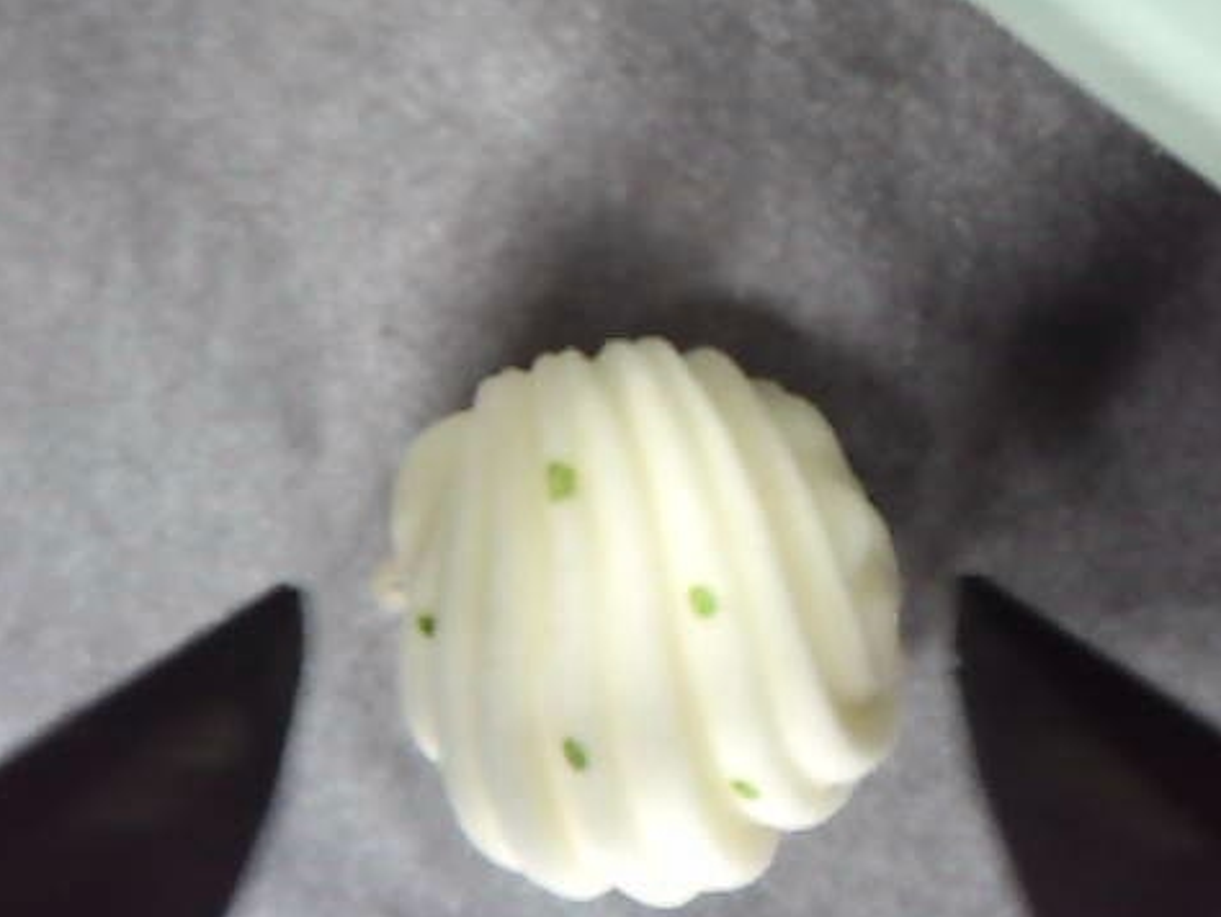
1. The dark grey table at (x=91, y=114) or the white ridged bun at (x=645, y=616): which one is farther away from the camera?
The dark grey table is further.
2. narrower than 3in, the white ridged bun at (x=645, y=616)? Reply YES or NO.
YES.
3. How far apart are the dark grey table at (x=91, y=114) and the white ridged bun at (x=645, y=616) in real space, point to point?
Estimated: 84mm.
